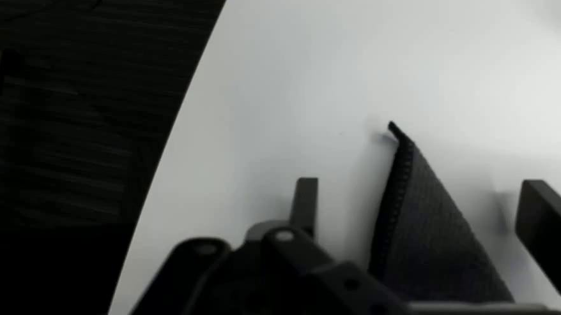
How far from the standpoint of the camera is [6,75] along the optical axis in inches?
49.17

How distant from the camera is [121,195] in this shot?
1.13m

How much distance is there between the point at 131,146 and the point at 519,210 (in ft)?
3.51

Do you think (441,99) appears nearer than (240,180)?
Yes

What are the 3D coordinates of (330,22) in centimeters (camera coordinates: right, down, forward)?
(2.2, -5.9, 20.2)

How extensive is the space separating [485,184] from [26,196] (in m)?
1.24

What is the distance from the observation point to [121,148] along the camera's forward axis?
1.14m

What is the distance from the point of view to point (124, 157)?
1138mm

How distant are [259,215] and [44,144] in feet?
3.79

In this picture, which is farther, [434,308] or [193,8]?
[193,8]

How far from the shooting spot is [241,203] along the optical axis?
206mm

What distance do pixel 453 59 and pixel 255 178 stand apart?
9.7cm

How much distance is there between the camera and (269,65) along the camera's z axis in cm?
20.7

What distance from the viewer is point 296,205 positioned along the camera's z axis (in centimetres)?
14.0

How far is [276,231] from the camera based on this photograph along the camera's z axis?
122mm

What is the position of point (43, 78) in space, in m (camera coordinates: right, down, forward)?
(-0.587, -0.199, 1.233)

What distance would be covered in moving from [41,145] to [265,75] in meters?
1.16

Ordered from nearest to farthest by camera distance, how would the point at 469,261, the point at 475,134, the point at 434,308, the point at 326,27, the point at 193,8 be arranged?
the point at 434,308, the point at 469,261, the point at 475,134, the point at 326,27, the point at 193,8

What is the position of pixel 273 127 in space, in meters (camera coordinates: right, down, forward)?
(-0.003, -0.013, 0.205)

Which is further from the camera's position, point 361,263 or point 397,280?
point 361,263

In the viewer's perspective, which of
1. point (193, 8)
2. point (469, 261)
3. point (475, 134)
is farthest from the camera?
point (193, 8)

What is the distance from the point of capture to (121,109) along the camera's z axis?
3.793 feet

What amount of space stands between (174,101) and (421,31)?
3.194 ft
